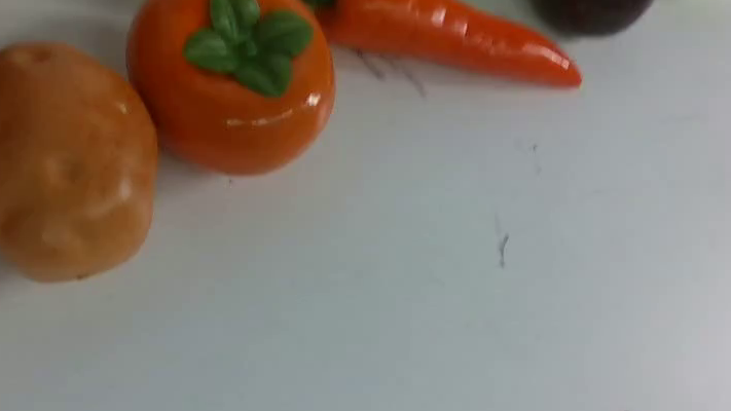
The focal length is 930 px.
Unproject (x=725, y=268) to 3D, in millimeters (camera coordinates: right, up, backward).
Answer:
(185, -33, -499)

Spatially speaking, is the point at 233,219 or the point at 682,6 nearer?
the point at 233,219

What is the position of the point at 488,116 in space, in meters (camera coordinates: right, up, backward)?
(0.062, 0.044, -0.478)

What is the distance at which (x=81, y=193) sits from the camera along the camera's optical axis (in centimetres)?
30.2

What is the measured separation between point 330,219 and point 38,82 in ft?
0.489

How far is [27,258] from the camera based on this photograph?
301 millimetres

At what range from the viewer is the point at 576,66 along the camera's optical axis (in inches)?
18.80

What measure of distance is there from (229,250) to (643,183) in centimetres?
23.4

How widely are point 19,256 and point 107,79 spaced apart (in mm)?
69

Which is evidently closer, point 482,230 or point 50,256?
point 50,256

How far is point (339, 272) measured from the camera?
1.317ft

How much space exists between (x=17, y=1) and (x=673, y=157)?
0.342 metres

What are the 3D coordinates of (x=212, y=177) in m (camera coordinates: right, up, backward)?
(-0.066, 0.012, -0.396)

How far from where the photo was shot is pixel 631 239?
48.1cm

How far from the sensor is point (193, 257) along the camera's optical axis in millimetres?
376

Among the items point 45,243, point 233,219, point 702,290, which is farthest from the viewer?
point 702,290

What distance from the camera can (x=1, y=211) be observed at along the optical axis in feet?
0.970

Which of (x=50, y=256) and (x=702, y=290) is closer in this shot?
(x=50, y=256)

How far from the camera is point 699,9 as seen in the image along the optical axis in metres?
0.576

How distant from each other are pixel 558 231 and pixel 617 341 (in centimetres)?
5.9

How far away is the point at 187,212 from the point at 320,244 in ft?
0.196

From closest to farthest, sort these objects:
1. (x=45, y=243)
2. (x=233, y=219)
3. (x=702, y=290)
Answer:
1. (x=45, y=243)
2. (x=233, y=219)
3. (x=702, y=290)

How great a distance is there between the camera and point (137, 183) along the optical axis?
1.043ft
